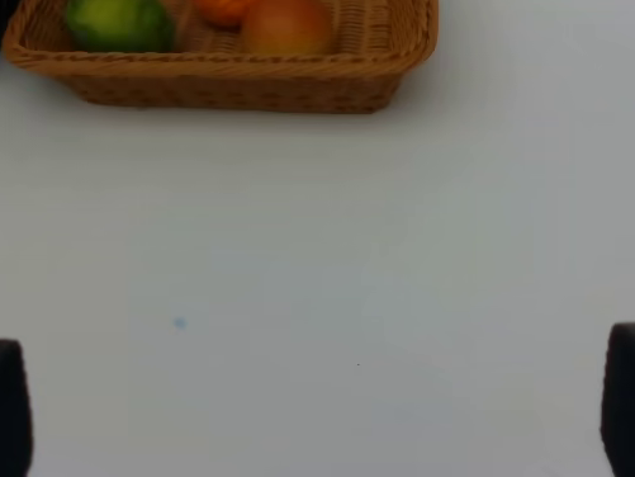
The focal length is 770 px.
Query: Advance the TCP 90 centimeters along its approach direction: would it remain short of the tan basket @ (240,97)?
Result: nope
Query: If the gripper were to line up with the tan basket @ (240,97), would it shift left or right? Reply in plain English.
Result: Relative to my fingers, the tan basket @ (240,97) is on my left.
